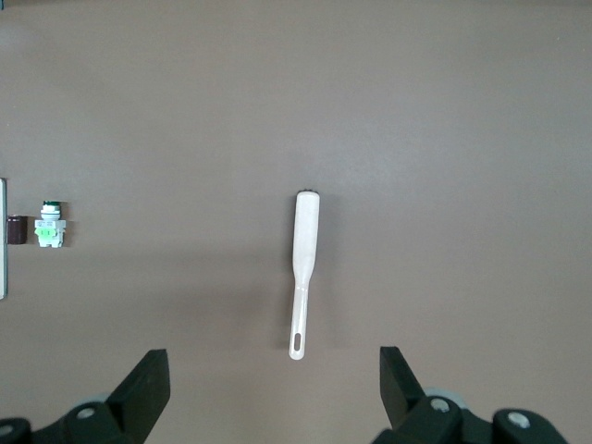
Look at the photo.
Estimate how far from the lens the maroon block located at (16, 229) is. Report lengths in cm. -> 65.7
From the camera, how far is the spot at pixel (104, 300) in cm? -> 66.8
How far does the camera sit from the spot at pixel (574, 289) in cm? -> 64.7
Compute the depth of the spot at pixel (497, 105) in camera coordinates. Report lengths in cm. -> 62.6
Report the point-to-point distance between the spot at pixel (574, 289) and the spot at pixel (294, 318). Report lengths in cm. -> 51.5
